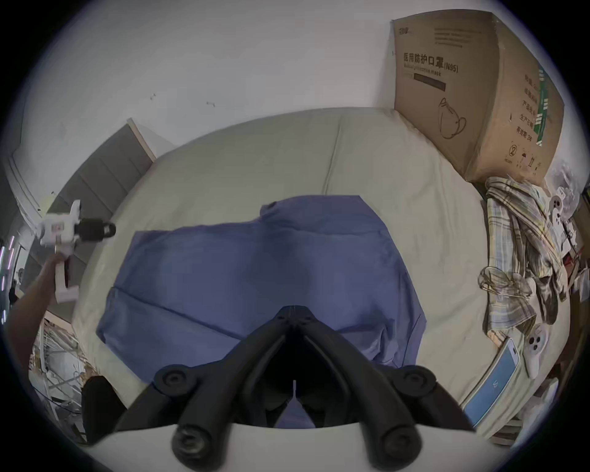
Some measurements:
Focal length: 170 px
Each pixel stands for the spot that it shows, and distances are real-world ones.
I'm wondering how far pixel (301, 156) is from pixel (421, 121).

Approx. 51.4 cm

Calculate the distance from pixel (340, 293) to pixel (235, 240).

Approx. 19.8 cm

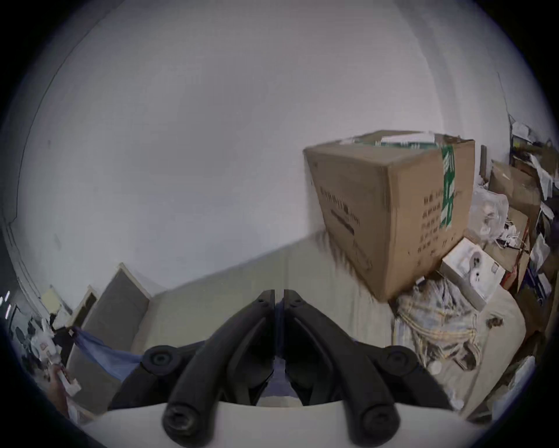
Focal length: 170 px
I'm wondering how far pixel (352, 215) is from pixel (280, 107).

Approx. 62.8 cm

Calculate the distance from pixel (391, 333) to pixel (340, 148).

Approx. 70.3 cm

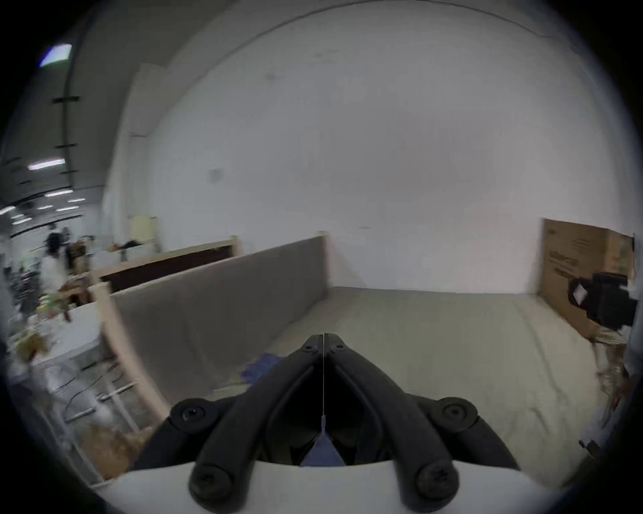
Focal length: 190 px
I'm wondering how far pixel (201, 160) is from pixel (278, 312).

Approx. 198.8 cm

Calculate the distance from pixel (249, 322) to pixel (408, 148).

Approx. 120.5 cm

